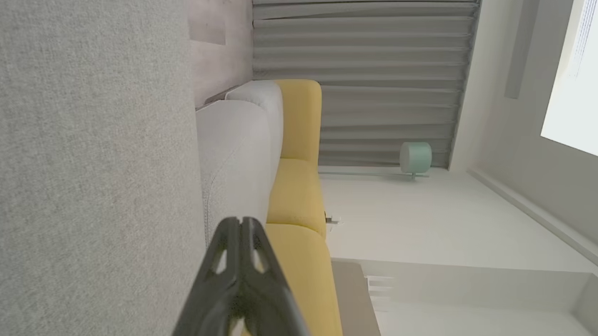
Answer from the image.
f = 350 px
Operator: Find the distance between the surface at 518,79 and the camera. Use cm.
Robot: 340 centimetres
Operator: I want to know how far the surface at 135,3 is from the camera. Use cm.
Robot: 23 centimetres
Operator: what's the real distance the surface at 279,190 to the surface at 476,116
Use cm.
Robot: 244 centimetres
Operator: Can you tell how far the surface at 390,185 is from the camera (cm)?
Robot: 341 centimetres
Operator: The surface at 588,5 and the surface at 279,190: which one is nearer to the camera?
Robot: The surface at 279,190
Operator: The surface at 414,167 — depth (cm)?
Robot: 337 centimetres
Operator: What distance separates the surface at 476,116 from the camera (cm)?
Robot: 370 centimetres
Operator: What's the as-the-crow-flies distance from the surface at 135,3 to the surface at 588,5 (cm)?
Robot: 332 centimetres
